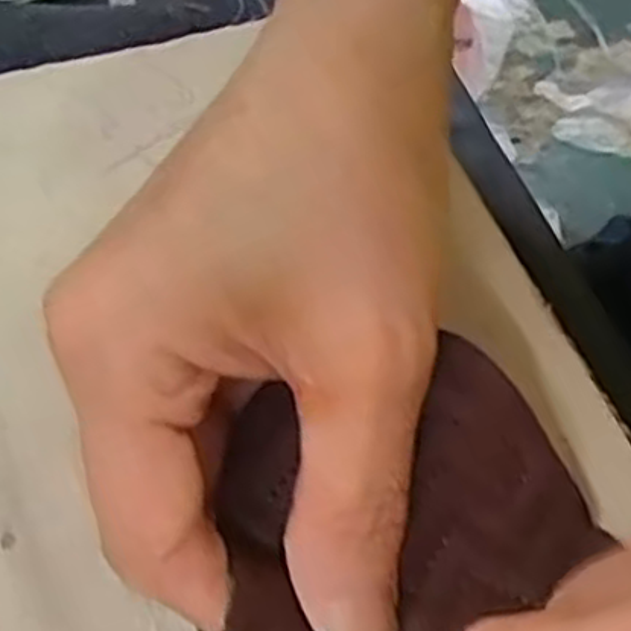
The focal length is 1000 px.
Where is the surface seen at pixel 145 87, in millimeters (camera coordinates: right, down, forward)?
(-55, -74, 323)

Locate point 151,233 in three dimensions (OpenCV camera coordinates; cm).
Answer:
(-2.8, -1.4, 17.4)

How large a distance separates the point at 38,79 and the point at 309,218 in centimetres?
19.2

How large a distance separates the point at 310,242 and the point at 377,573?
0.202 feet

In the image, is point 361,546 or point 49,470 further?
point 49,470

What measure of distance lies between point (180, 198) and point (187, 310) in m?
0.021

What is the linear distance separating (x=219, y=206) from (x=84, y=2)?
0.870ft

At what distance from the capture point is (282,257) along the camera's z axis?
0.171 metres

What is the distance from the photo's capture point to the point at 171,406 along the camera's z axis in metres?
0.171

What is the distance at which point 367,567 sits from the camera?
182mm

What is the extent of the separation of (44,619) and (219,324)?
7.7cm

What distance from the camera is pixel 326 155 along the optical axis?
6.84 inches

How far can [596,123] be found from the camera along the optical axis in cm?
151.1

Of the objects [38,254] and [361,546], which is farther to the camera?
[38,254]

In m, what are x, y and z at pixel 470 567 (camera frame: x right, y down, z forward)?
(0.031, 0.050, 0.199)

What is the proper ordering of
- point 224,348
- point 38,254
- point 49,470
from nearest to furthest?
point 224,348 < point 49,470 < point 38,254

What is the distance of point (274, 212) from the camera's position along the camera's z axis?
6.71 inches

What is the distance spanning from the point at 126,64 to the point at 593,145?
124.8cm

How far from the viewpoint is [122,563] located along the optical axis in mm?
177

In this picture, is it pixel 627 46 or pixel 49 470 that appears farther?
pixel 627 46

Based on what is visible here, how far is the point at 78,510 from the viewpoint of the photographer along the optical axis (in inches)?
8.65

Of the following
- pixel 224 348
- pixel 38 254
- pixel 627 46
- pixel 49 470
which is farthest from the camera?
pixel 627 46

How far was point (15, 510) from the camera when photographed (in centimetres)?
22.1
